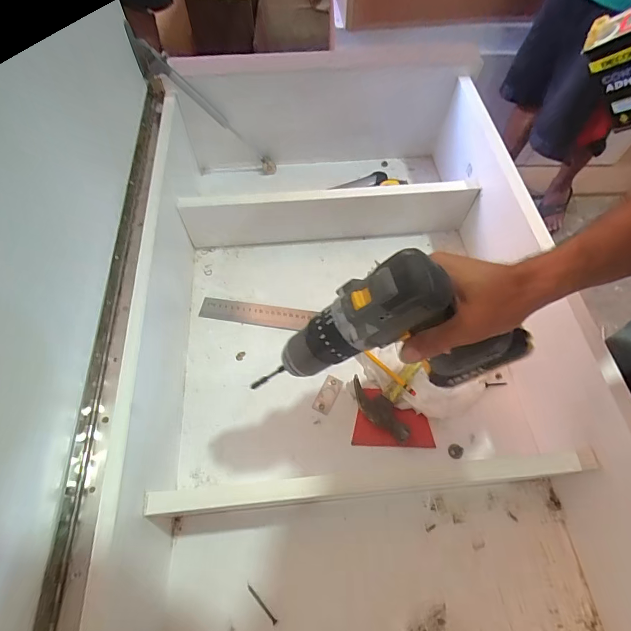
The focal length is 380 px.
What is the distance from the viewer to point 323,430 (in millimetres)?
528

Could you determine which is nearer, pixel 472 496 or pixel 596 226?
pixel 596 226

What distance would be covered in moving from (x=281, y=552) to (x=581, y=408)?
0.431m

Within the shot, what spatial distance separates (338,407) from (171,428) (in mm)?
233

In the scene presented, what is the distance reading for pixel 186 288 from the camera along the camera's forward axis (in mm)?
620

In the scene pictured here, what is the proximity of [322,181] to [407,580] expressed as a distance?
699mm

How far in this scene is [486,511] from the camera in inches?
18.74

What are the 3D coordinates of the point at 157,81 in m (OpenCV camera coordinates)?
(-0.251, -0.370, 0.595)

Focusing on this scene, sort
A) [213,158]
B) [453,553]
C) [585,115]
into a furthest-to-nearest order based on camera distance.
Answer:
[585,115]
[213,158]
[453,553]

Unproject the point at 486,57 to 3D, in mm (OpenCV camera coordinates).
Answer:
(516, -777, 1133)

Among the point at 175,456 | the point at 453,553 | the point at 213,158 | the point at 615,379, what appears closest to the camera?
the point at 615,379

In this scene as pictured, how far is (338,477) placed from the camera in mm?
408

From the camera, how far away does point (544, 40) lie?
103.2cm

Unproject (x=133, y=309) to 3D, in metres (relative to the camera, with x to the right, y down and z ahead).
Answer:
(-0.215, -0.007, 0.444)

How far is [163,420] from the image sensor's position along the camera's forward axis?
1.684 ft

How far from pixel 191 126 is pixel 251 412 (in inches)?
20.15

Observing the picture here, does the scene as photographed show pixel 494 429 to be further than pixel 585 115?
No

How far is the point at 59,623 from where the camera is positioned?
0.974 ft

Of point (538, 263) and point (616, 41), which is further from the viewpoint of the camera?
point (616, 41)

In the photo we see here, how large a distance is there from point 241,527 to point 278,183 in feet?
2.024

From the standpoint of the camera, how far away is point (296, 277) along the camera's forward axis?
646 mm

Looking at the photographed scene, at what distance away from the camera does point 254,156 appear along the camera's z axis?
0.739 metres

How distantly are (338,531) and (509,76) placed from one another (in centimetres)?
139.8
